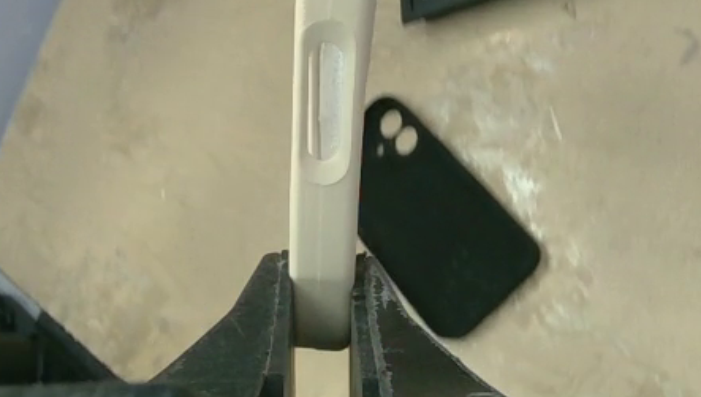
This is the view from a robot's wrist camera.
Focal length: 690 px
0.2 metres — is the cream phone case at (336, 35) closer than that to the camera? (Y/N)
Y
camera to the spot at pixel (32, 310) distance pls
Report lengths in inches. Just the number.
23.9
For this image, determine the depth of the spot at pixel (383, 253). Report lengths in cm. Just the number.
41.5
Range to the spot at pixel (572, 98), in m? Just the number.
0.375
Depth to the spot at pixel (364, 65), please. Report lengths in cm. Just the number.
11.0
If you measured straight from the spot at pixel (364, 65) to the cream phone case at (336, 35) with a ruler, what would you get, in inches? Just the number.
0.3
